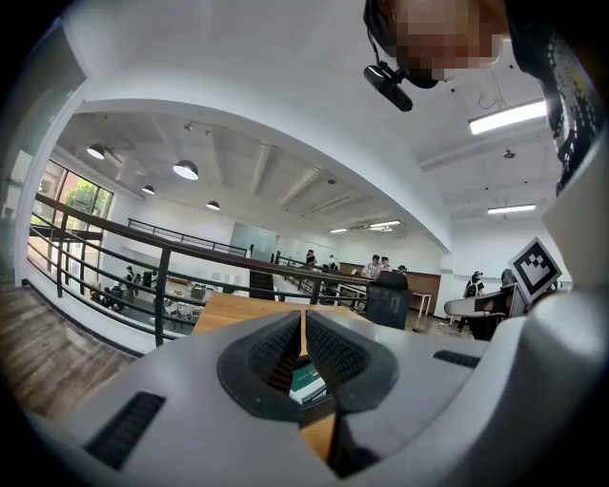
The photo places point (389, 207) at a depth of 2.04m.
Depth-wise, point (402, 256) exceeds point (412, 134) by 2.98m.
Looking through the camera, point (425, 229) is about 2.41m away.
